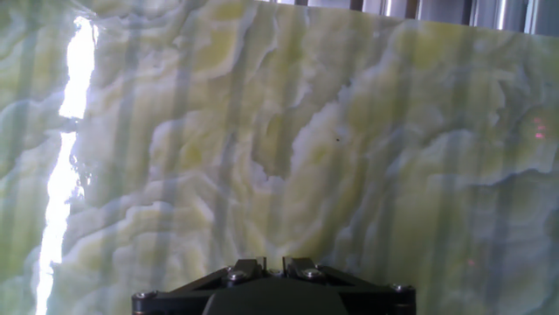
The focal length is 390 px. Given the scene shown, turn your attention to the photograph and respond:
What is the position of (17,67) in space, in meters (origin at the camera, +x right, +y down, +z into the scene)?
(-0.200, -0.065, 0.299)

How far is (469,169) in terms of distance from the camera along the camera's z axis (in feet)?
0.926

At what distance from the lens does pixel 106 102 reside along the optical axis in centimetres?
29.5

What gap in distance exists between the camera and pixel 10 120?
0.981 ft

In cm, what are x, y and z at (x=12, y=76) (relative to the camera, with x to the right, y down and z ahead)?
(-20.4, -5.8, 29.9)

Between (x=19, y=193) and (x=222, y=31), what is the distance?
19.5cm

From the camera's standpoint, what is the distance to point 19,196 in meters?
0.298

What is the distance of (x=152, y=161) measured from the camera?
293 millimetres

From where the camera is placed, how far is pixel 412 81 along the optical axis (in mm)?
284

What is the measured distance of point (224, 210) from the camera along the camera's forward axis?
0.291m

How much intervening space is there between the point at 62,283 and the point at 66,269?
0.038 feet

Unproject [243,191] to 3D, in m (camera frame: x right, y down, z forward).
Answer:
(-0.029, 0.027, 0.290)

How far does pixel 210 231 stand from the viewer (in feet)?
0.955

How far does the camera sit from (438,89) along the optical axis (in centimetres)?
28.3

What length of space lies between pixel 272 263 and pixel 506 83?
0.690ft

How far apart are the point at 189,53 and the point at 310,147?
0.113m

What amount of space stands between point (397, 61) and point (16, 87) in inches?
11.22

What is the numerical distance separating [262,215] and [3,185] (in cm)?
19.7
